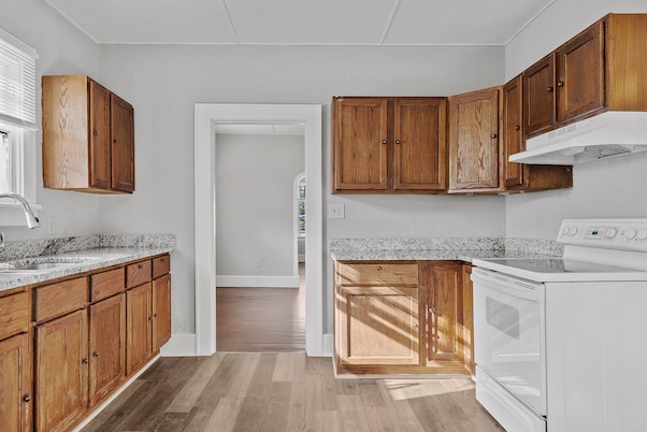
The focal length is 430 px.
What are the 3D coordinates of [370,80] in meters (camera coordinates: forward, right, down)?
(3.54, 0.38, -1.12)

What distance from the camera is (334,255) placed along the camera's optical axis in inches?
124

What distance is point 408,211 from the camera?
3545 millimetres

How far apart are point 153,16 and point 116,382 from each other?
2.46 m

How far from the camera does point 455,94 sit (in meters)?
3.58

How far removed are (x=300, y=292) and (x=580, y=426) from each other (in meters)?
4.69

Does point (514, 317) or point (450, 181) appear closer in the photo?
point (514, 317)

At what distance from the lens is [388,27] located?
127 inches

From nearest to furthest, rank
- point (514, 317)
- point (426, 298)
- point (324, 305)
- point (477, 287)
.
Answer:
point (514, 317) → point (477, 287) → point (426, 298) → point (324, 305)

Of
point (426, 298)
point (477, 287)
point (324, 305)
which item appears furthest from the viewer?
point (324, 305)

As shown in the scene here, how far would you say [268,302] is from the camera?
5560mm

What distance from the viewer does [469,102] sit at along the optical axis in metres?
3.13

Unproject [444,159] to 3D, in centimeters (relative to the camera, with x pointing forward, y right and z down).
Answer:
(322, 90, -42)

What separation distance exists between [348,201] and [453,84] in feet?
4.28

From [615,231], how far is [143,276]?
2820mm

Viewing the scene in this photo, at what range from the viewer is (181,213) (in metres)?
3.49

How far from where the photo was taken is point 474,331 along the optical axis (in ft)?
8.56

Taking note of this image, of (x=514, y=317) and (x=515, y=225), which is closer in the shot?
(x=514, y=317)

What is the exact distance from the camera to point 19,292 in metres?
1.69

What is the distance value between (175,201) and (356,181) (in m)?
1.49

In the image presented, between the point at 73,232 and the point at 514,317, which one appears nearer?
the point at 514,317

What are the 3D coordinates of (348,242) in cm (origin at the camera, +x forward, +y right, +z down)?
(352, 21, 22)

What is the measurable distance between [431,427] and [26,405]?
75.7 inches
